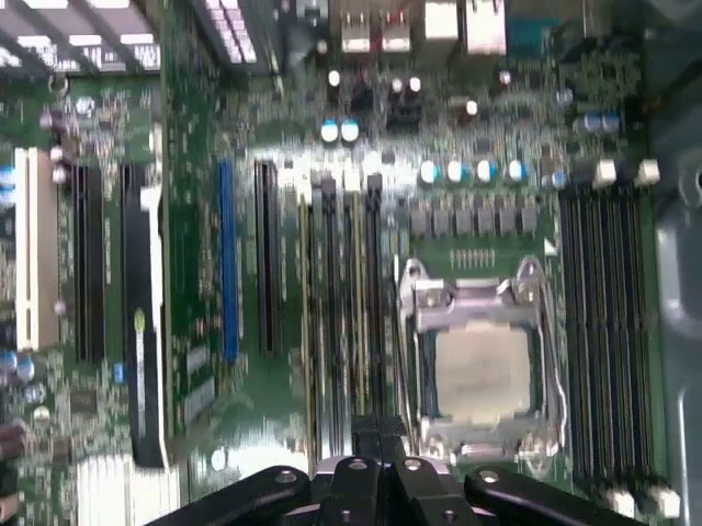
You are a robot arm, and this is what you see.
distance camera the CPU socket located at [478, 367]
around 7.8 in

Where along the depth axis is the spot at [431, 298], counting from the camera?
around 7.9 in

What's the distance between the spot at [622, 157] and the CPU socket located at [478, 367]?
around 5.0 in

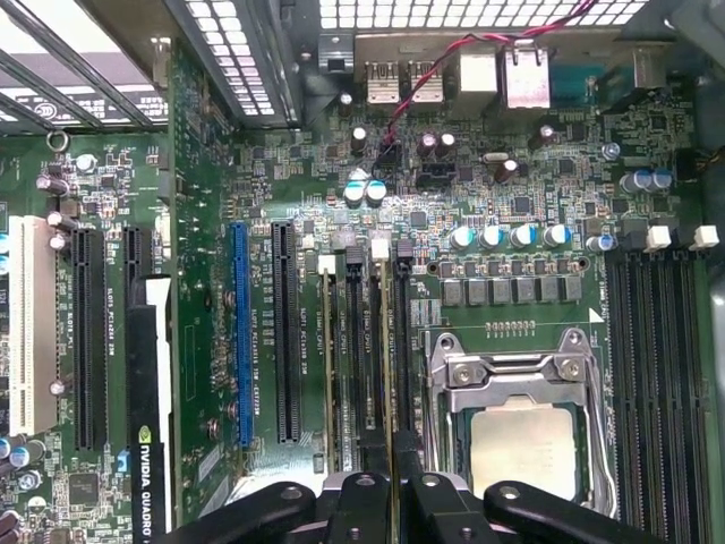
distance camera the white end clips located at [381, 248]
around 6.9 in

Where along the depth axis is the graphics card located at [146, 431], counting from the camera?
around 4.7 in

What's the distance between the motherboard located at [476, 193] and the white end clips located at [381, 248]?
around 2.1 in

